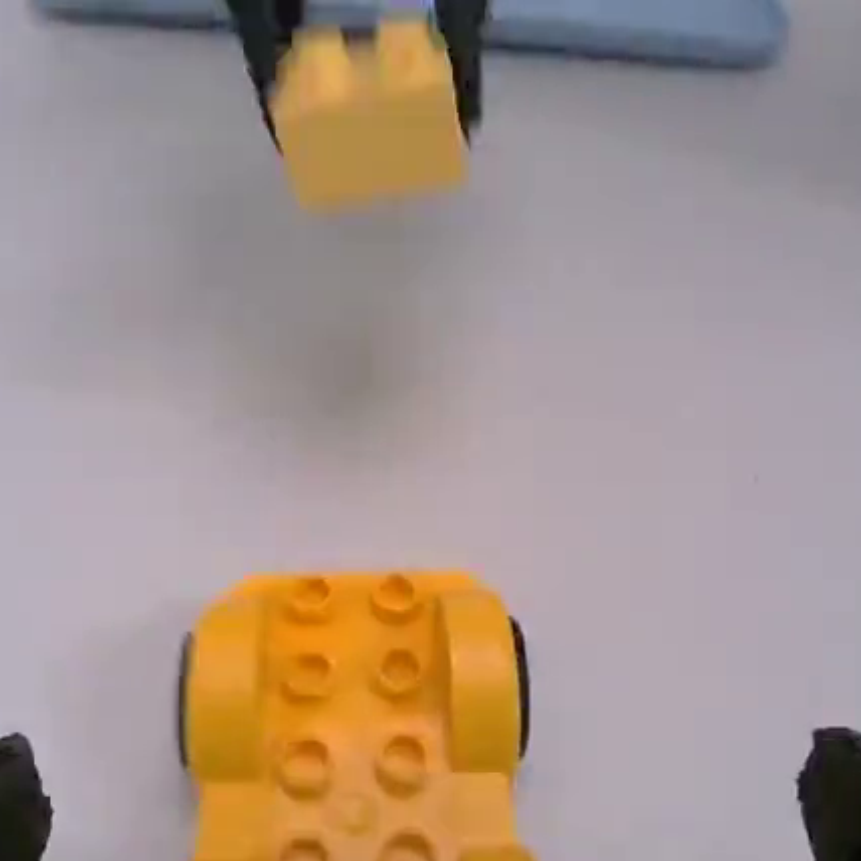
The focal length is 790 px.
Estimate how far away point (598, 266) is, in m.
0.267
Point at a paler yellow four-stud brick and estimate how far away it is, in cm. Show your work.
Location: (367, 111)
Edges: (276, 127), (454, 94)
Size in the image = sqrt((454 - 276)^2 + (127 - 94)^2) = 181 px
True size ≈ 3.2 cm
Distance = focal length * true size / size in the image = 790 * 3.2 / 181 = 14.0 cm
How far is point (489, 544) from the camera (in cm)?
19.0
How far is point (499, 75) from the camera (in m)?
0.360
